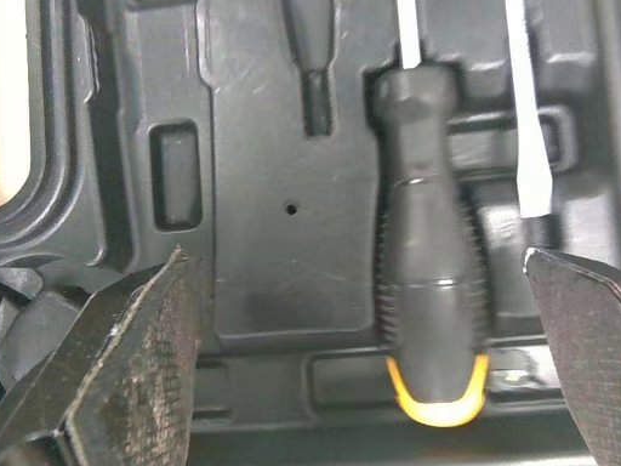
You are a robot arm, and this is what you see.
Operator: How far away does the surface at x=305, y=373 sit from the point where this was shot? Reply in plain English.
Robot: 13.2 cm or so.
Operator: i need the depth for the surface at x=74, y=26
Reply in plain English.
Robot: The depth is 13.0 cm.
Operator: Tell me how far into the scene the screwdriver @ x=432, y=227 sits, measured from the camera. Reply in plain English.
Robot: Estimated at 11.3 cm.
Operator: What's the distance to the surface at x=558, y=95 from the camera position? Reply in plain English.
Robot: Somewhere near 11.9 cm.
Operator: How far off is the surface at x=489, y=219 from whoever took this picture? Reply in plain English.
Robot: Maybe 11.8 cm.
